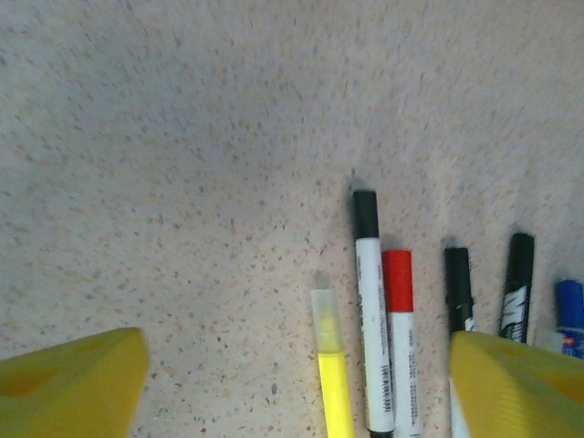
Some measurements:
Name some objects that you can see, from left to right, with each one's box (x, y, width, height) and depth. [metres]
- yellow highlighter: [311, 288, 45, 150]; 0.193 m
- white marker black cap: [353, 190, 27, 49]; 0.217 m
- black marker: [353, 190, 41, 248]; 0.195 m
- white marker red cap: [382, 249, 31, 64]; 0.218 m
- black marker: [444, 247, 30, 88]; 0.226 m
- black marker: [499, 233, 36, 110]; 0.235 m
- blue marker: [557, 280, 27, 79]; 0.251 m

